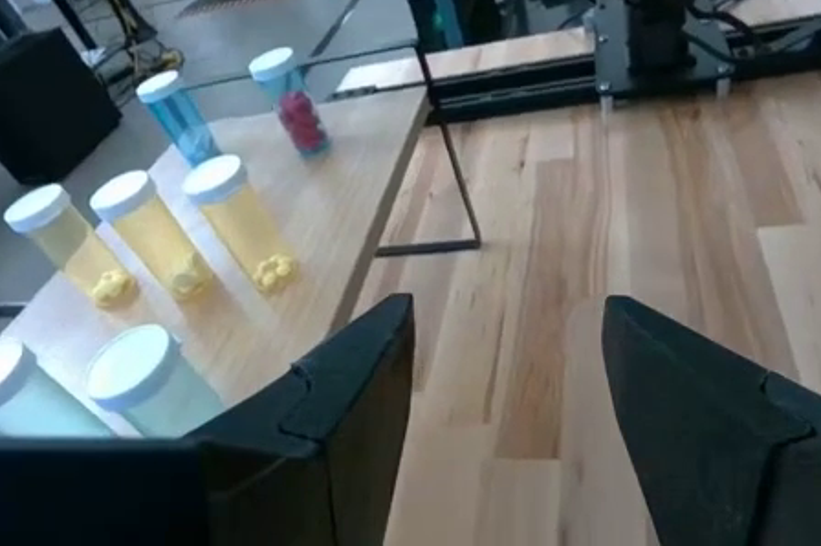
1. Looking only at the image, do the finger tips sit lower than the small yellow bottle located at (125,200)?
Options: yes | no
yes
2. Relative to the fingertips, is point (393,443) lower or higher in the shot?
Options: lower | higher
lower
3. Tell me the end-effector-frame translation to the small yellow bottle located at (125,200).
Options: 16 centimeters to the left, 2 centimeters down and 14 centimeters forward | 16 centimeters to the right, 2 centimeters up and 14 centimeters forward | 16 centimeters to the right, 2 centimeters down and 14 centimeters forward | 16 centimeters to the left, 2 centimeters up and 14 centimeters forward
16 centimeters to the left, 2 centimeters down and 14 centimeters forward
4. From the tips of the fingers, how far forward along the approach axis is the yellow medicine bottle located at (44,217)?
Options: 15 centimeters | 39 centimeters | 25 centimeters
15 centimeters
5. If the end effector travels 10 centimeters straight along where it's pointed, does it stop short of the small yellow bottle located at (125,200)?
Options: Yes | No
Yes
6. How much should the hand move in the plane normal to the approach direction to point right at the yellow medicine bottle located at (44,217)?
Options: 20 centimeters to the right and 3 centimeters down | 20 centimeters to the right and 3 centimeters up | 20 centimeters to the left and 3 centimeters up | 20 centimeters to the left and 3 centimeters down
20 centimeters to the left and 3 centimeters down
